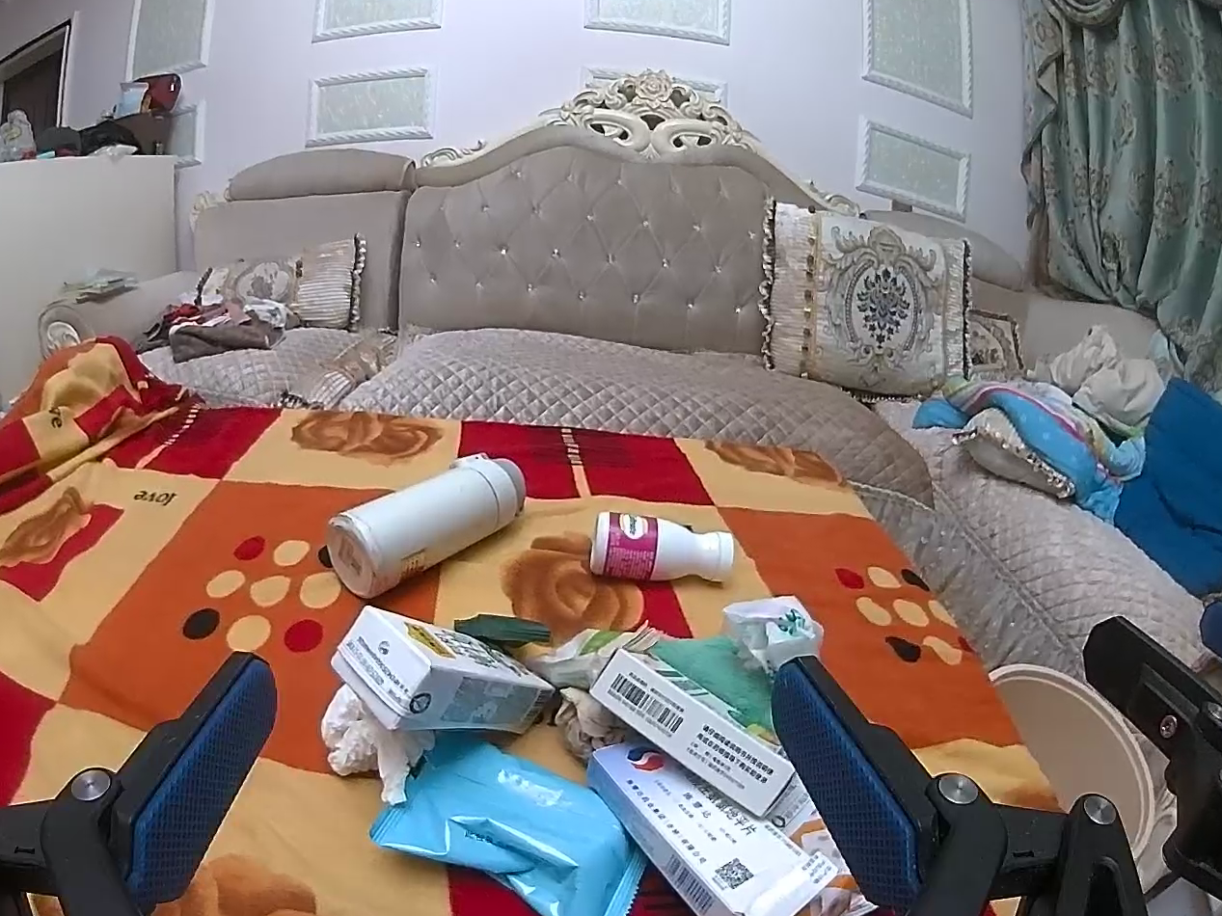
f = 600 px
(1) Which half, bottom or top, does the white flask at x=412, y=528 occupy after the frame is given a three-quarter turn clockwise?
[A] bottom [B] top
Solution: A
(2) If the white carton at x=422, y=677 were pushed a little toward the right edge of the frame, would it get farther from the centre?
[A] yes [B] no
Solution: B
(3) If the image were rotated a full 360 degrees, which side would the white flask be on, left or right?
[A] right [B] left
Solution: B
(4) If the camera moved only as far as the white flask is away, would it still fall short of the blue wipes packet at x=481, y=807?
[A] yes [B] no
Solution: B
